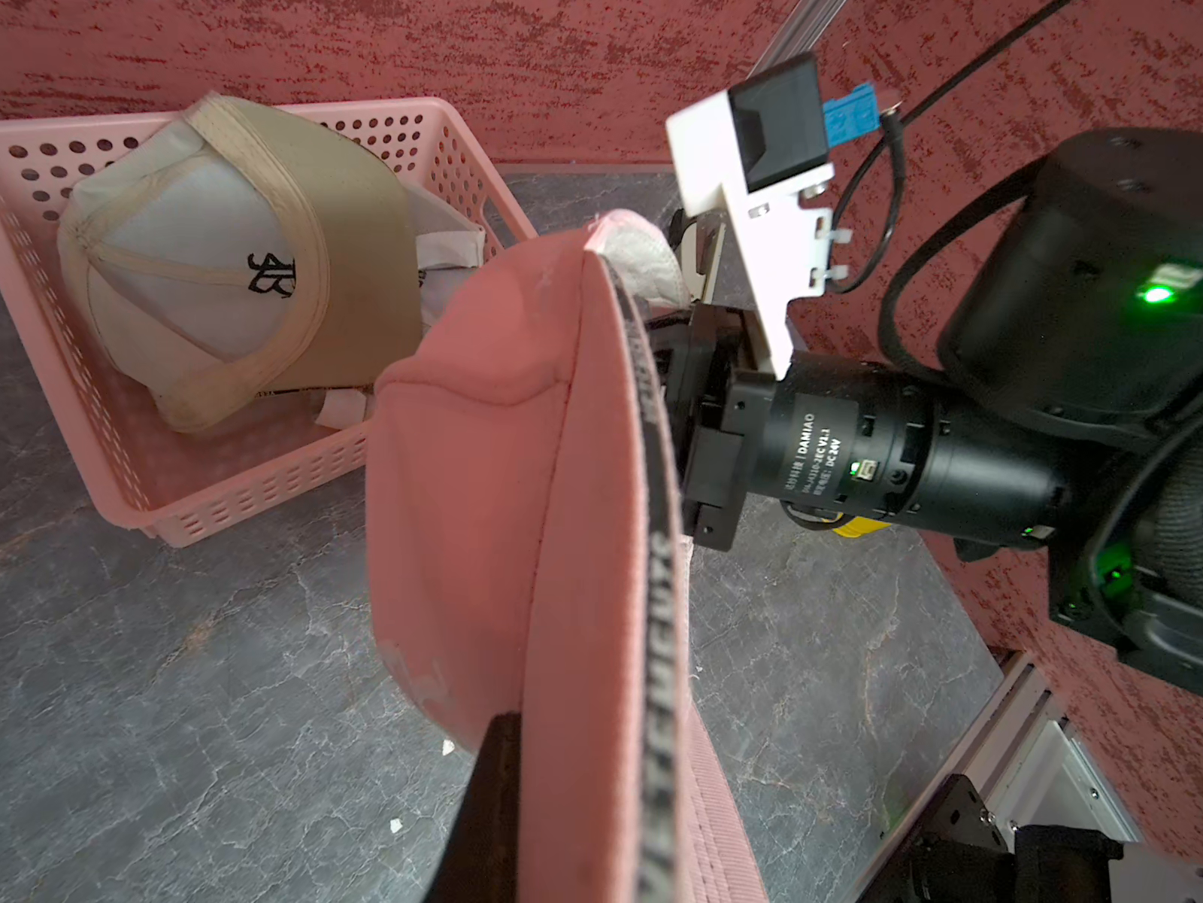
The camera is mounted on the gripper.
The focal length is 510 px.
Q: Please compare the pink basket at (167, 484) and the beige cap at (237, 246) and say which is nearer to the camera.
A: pink basket
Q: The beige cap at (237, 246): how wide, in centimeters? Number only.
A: 22.4
